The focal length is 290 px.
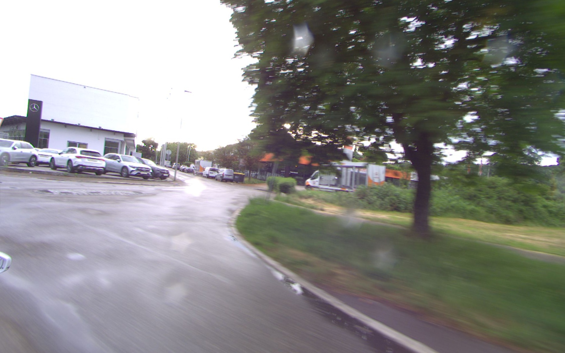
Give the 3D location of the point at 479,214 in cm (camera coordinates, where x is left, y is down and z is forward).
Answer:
(-1487, 216, 2201)

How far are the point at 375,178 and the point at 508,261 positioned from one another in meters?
17.2

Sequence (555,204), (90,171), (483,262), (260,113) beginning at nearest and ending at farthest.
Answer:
(483,262), (260,113), (90,171), (555,204)

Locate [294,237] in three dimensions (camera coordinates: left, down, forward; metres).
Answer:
(-0.27, 1.26, 7.17)

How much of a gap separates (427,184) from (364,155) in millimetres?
4090

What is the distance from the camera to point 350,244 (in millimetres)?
6620

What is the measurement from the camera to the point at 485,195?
24617 millimetres

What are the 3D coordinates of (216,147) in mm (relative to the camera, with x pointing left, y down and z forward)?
(11825, -6246, 50719)

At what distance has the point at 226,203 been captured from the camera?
14.0 metres

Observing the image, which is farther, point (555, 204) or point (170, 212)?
point (555, 204)

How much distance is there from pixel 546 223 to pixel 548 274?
26.3 meters

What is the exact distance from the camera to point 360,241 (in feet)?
22.8

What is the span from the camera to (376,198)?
2050 centimetres

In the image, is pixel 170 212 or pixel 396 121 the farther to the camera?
pixel 170 212

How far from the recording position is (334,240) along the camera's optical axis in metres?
6.85

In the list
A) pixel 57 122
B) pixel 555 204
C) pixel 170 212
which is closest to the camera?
pixel 170 212

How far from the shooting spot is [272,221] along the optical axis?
28.3 ft

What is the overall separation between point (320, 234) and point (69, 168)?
18.5 metres

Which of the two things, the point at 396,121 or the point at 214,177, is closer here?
the point at 396,121

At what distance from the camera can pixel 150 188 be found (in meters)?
18.4

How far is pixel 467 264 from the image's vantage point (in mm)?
5554

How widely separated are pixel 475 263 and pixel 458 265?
106 cm

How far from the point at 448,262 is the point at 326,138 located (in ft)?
13.8
